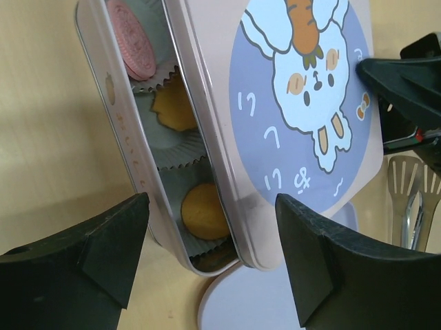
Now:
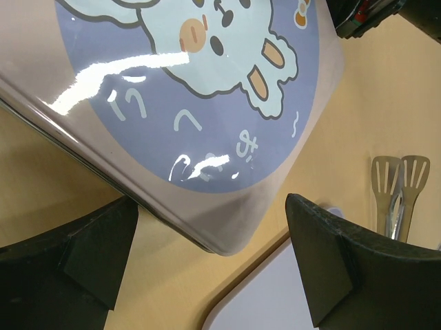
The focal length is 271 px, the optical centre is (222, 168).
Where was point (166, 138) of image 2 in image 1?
moved
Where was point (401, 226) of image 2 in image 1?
[420, 233]
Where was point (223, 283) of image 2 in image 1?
hidden
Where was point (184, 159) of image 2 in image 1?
moved
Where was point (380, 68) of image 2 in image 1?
hidden
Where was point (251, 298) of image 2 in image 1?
[254, 277]
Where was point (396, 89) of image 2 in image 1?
hidden
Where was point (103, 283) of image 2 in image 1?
on the gripper
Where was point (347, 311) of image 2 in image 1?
on the gripper
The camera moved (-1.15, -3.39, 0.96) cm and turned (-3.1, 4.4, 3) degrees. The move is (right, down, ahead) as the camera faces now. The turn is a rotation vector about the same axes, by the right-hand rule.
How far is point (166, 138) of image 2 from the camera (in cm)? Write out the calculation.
Same point in image 1: it moved, so can't triangulate
Depth by eye ≈ 11.3 cm
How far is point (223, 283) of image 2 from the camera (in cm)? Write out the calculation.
Same point in image 1: hidden, so can't triangulate
Depth by eye ≈ 22.9 cm
